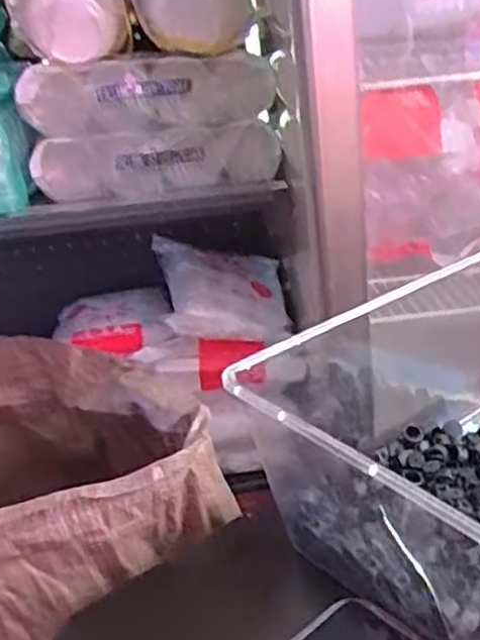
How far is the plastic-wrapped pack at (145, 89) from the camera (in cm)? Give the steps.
Edges: (15, 102), (277, 81)
Actual size ≈ 29.9 cm
Size in pixels = √((277 − 15)² + (102 − 81)²) = 263 px
Focal length ≈ 740 px
Depth = focal length × actual size ÷ size in pixels = 740 × 29.9 ÷ 263 = 84.1 cm
